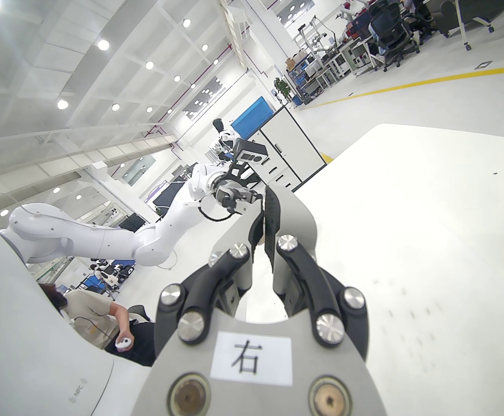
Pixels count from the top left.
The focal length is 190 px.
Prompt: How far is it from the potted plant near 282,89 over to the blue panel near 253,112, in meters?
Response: 4.602 meters

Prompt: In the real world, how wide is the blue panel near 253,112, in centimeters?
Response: About 27.1 centimeters, judging by the image.

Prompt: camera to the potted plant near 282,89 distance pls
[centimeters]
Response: Roughly 613.6 centimeters.

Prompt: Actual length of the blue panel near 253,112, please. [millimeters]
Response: I'd guess 524 millimeters.

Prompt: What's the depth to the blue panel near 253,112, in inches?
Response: Estimated at 93.7 inches.

